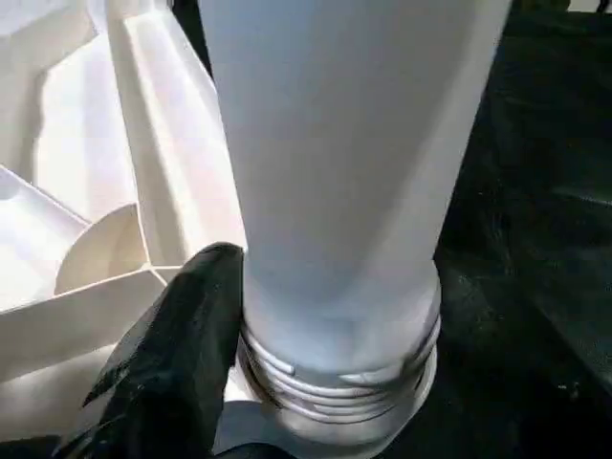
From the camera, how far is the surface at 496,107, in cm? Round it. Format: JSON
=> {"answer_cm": 24}
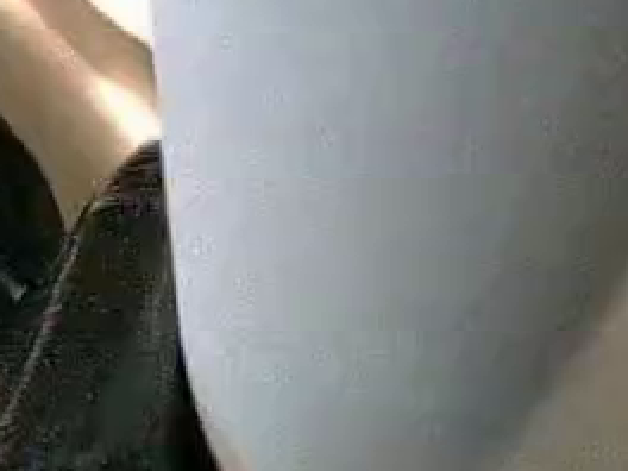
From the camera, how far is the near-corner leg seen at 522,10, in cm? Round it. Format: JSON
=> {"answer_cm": 4}
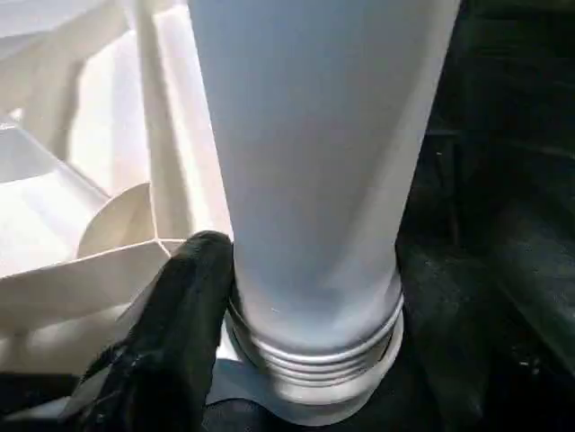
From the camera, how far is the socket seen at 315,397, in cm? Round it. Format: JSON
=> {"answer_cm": 9}
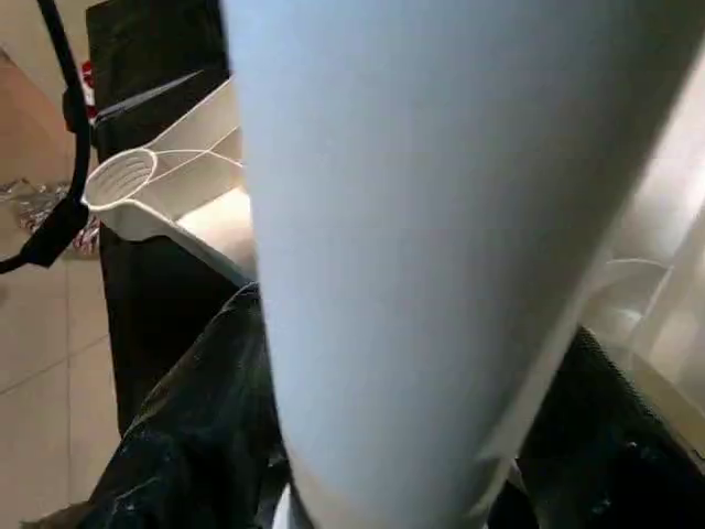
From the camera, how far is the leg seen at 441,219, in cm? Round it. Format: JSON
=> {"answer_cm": 4}
